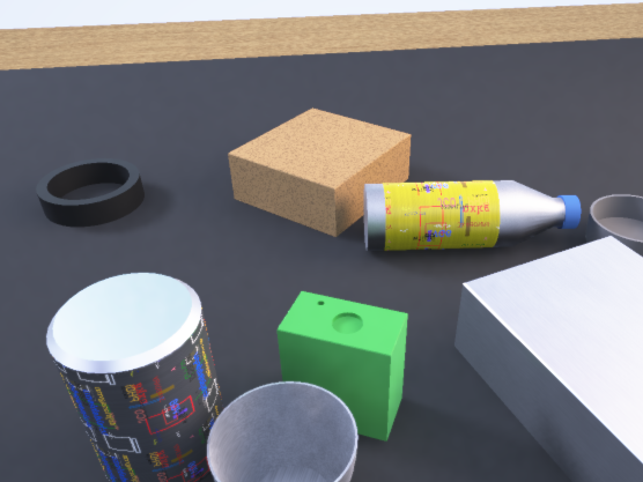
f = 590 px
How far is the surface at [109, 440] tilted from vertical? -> 0°
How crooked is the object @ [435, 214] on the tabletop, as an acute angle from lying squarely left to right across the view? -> 0°
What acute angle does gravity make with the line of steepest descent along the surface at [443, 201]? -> 56°
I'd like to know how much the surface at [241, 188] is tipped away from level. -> 90°
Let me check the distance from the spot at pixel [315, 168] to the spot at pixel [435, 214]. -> 0.13 m
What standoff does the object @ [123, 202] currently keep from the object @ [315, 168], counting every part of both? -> 0.09 m
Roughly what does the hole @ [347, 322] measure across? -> 0.02 m
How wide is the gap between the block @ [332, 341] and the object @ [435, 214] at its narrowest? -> 0.14 m
